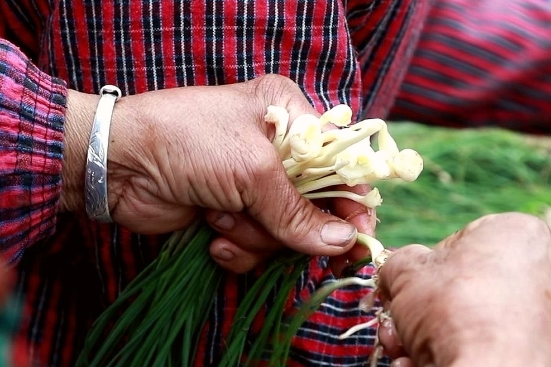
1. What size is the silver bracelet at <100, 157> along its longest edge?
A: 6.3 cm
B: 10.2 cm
A
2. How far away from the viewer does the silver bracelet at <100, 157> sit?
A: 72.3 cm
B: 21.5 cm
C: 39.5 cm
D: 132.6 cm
A
